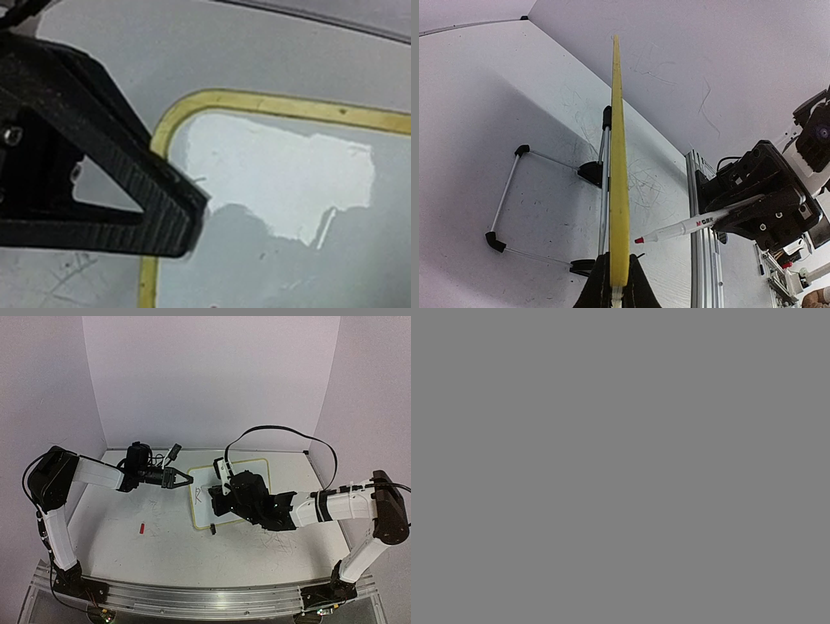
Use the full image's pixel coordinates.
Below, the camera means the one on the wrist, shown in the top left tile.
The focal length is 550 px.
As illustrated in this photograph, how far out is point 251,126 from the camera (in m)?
0.156

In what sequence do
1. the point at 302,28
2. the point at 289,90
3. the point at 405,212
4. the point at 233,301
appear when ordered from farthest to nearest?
the point at 302,28, the point at 289,90, the point at 233,301, the point at 405,212

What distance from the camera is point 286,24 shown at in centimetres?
58.3

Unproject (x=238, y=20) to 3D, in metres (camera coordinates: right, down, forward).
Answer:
(0.035, -0.149, 0.604)

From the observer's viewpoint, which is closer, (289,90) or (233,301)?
(233,301)

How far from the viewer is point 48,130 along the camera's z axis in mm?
176

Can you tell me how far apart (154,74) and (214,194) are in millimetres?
394

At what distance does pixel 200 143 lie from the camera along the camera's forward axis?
0.532 ft

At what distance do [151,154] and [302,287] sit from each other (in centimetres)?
5.9

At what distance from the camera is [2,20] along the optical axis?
18.2cm

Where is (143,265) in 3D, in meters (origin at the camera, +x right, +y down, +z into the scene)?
(-0.020, 0.035, 0.171)

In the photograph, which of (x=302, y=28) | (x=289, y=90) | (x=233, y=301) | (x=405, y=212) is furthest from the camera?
(x=302, y=28)

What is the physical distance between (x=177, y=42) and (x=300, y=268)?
1.511ft

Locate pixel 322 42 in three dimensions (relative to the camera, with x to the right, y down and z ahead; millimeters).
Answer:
(116, -115, 547)

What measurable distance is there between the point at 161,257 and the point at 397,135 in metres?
0.076

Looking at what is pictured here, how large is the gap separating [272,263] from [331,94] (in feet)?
1.134

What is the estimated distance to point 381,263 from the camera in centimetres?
14.6

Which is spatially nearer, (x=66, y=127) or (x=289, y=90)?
(x=66, y=127)

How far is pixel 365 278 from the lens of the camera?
14.8cm

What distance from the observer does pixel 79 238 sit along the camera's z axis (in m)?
0.161

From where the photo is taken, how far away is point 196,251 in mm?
165

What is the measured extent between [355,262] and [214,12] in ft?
1.700

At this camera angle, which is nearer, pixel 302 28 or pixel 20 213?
pixel 20 213
